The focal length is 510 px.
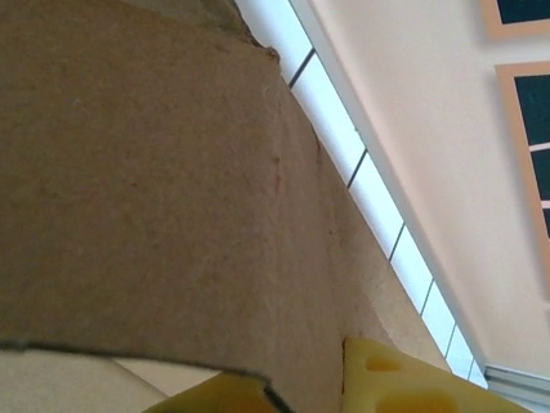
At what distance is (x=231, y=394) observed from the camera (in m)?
0.07

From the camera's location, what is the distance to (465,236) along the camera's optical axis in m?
0.51

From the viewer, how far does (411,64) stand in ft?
1.19

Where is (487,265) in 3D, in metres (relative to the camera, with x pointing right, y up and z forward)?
(0.230, -0.064, 0.535)

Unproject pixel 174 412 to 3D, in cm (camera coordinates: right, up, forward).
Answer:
(-1.3, -2.7, 6.9)

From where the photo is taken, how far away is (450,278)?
0.57m

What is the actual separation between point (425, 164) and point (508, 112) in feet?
0.32

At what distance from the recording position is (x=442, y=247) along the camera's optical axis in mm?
535

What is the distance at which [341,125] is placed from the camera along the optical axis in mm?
372

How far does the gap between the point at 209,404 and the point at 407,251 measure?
1.400 feet

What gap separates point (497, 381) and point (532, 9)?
2.086 feet

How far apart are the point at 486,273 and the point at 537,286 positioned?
0.05 meters

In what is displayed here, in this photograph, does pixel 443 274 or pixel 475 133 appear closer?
pixel 475 133

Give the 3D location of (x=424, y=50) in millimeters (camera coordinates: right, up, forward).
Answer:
(105, 110, 345)

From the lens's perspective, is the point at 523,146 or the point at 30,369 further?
the point at 523,146

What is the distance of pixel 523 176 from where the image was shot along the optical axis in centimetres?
40.4

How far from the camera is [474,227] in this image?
48.8cm

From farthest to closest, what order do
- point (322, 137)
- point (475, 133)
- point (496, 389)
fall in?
point (496, 389)
point (475, 133)
point (322, 137)

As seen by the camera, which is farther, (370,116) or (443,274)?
(443,274)

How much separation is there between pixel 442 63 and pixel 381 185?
0.12 metres

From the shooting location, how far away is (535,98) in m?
0.34

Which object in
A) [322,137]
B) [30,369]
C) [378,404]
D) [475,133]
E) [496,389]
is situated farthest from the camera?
[496,389]
